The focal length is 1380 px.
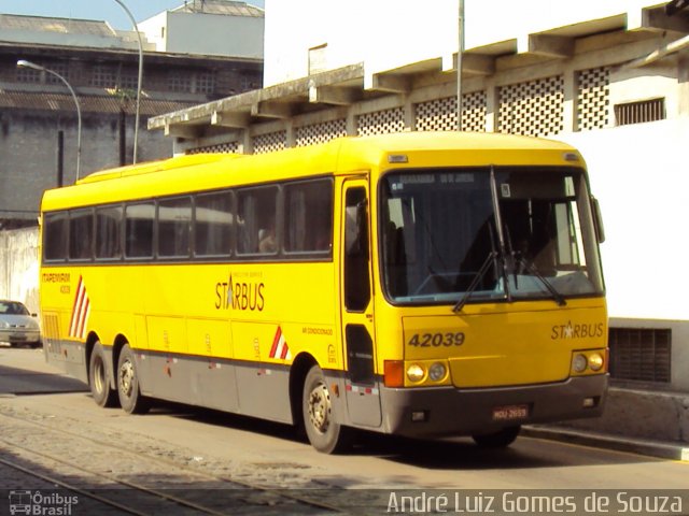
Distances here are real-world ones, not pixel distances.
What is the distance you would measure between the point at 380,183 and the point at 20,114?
44.6m

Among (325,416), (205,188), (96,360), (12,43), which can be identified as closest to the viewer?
(325,416)

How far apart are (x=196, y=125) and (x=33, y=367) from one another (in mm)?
6063

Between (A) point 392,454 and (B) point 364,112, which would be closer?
(A) point 392,454

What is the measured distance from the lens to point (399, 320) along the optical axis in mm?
12188

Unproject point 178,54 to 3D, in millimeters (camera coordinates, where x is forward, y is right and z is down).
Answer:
(59938, -7240, -8881)

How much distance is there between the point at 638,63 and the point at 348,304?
210 inches

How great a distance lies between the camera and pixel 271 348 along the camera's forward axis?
14602 mm

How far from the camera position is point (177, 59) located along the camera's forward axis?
195ft

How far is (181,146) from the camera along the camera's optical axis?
30188 mm

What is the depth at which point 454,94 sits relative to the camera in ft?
65.4

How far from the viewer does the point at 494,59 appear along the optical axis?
19094 mm

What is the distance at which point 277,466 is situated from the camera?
41.5ft

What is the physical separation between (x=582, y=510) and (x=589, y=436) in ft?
15.5

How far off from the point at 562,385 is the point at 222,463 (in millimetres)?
3232

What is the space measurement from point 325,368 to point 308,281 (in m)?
0.93

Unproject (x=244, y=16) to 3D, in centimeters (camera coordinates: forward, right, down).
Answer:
(7131, -516, -1252)

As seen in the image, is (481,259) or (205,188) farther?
(205,188)

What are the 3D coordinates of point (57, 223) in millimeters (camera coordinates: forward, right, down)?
(21188, -4415, -538)

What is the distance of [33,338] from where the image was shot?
37406 mm

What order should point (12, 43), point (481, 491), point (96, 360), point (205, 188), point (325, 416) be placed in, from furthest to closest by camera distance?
point (12, 43), point (96, 360), point (205, 188), point (325, 416), point (481, 491)

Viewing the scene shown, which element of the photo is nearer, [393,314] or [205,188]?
[393,314]

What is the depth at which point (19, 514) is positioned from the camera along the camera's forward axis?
9859 mm
